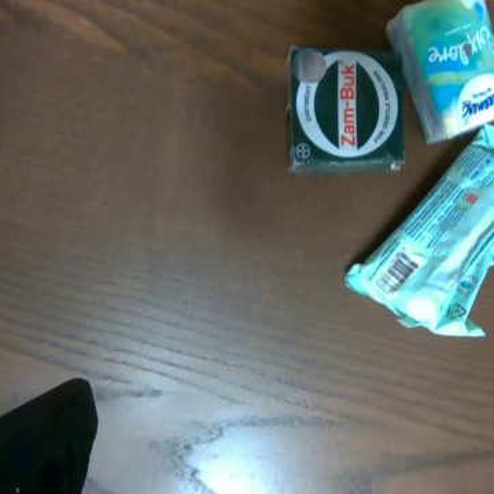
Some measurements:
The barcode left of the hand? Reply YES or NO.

NO

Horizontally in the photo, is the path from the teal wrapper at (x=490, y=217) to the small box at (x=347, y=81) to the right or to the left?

left

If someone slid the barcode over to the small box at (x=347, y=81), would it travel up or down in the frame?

up

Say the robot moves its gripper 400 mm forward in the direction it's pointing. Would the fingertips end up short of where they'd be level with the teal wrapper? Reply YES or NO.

NO

